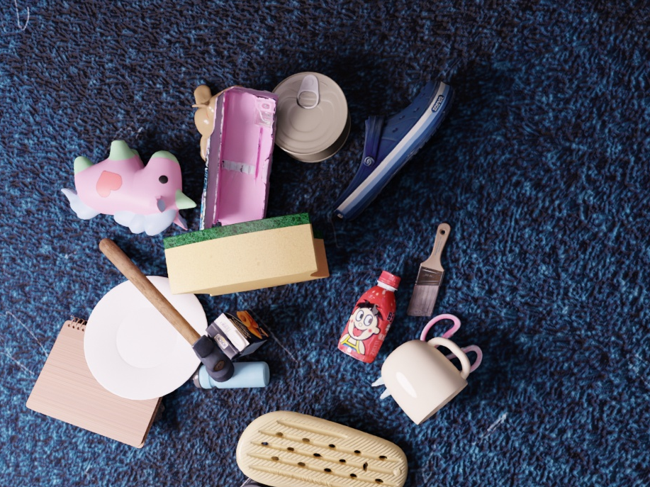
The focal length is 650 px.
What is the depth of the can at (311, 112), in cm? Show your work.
Edge pixels: (311, 72), (311, 162)
Actual span ≈ 14.2 cm
Span in the image = 162 − 72 = 90 px
Distance = focal length × actual span / span in the image = 650 × 14.2 / 90 = 102.6 cm
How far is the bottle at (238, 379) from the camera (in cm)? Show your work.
Edge pixels: (192, 376), (269, 374)
Actual span ≈ 12.4 cm
Span in the image = √((269 − 192)² + (376 − 374)²) = 77 px
Distance = focal length × actual span / span in the image = 650 × 12.4 / 77 = 104.7 cm
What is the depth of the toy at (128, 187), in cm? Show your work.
Edge pixels: (74, 171), (196, 204)
Actual span ≈ 20.9 cm
Span in the image = √((196 − 74)² + (204 − 171)²) = 126 px
Distance = focal length × actual span / span in the image = 650 × 20.9 / 126 = 107.8 cm
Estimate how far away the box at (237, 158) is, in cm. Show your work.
Edge pixels: (244, 87), (232, 224)
Actual span ≈ 20.6 cm
Span in the image = √((244 − 232)² + (224 − 87)²) = 138 px
Distance = focal length × actual span / span in the image = 650 × 20.6 / 138 = 97.0 cm
